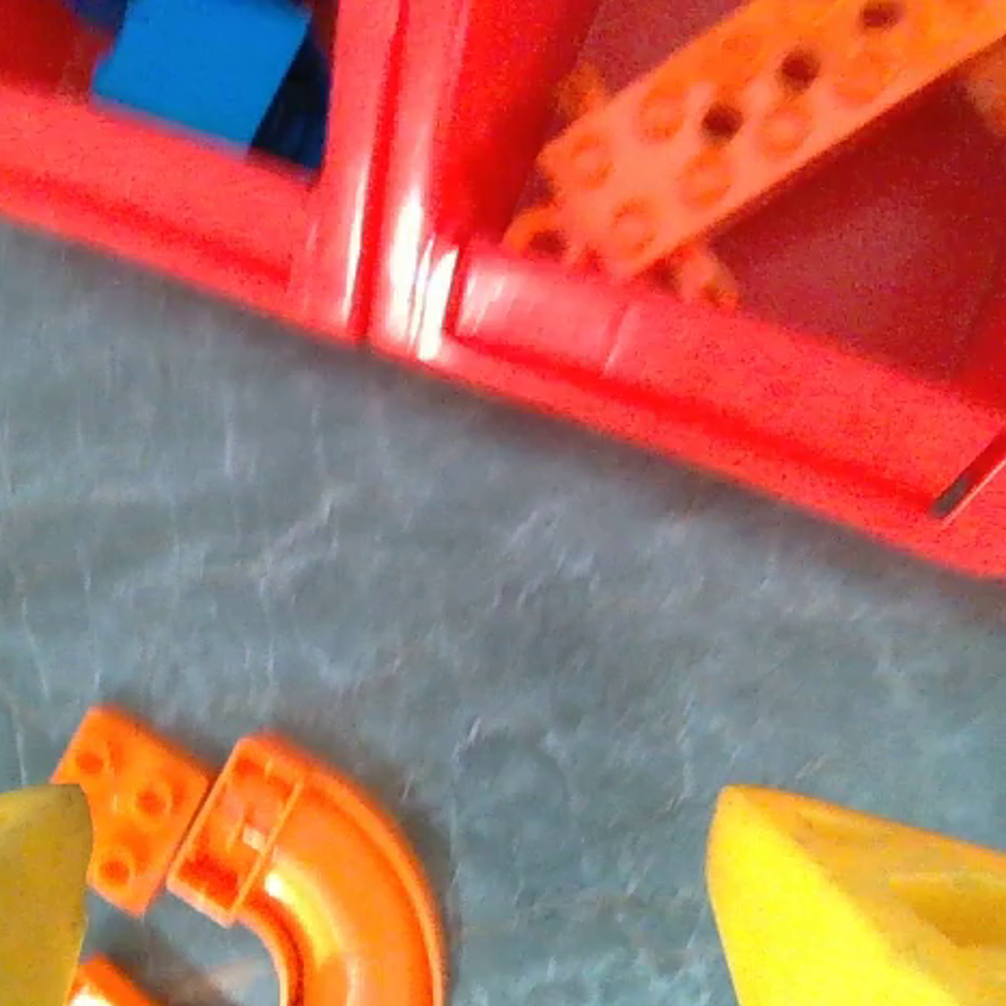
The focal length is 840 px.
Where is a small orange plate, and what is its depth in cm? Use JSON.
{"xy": [134, 795], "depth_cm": 17.5}
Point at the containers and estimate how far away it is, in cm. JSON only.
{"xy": [671, 388], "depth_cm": 14.5}
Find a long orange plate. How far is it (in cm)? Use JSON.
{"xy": [757, 119], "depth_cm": 15.7}
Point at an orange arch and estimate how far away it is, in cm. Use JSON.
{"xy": [337, 864], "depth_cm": 16.7}
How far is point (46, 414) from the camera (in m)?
0.20
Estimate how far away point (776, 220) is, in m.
0.18
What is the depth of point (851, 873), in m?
0.07
